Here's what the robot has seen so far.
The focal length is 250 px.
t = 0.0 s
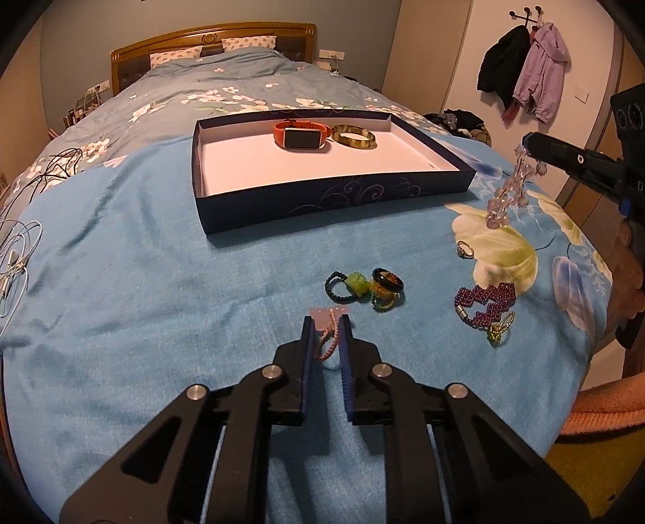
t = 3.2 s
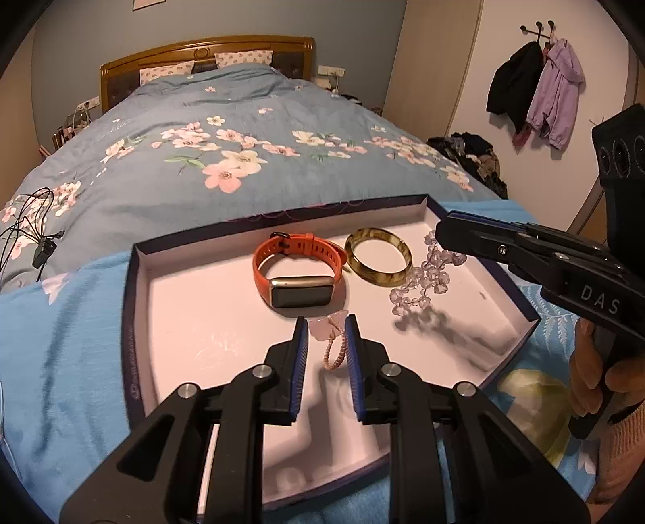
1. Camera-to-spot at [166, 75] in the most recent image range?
approx. 43.6 inches
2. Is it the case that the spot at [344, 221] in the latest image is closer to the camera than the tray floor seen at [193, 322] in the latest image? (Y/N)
N
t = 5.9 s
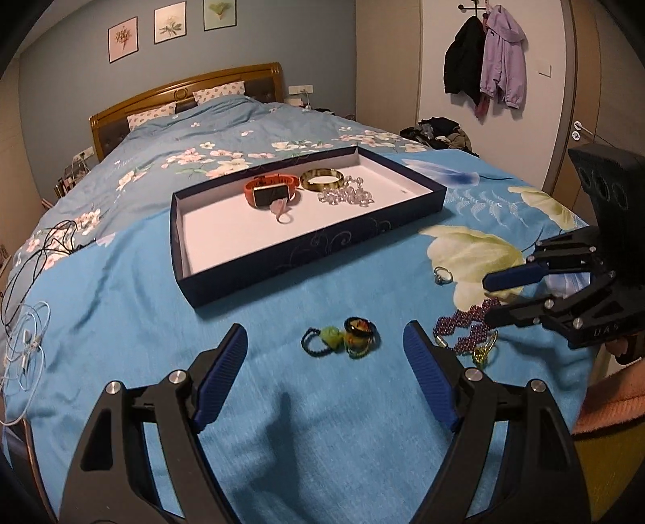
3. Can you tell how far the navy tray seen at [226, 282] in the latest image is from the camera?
approx. 7.1 inches
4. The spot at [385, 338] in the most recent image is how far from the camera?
approx. 6.2 inches
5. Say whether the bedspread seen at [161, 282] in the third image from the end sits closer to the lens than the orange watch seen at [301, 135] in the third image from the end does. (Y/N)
Y
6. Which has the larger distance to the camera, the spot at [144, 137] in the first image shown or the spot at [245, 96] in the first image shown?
the spot at [245, 96] in the first image shown
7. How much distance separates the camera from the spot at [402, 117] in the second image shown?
approx. 79.3 inches
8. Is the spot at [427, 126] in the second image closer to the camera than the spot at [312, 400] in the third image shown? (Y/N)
N
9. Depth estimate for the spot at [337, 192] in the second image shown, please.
approx. 16.7 inches
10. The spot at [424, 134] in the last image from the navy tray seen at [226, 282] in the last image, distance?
approx. 70.1 inches
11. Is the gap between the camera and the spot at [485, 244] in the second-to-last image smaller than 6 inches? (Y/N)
Y
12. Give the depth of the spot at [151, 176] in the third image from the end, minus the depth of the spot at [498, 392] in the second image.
2.6 inches
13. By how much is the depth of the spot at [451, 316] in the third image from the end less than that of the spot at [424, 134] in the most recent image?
53.0 inches
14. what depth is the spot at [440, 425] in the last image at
approx. 4.3 inches
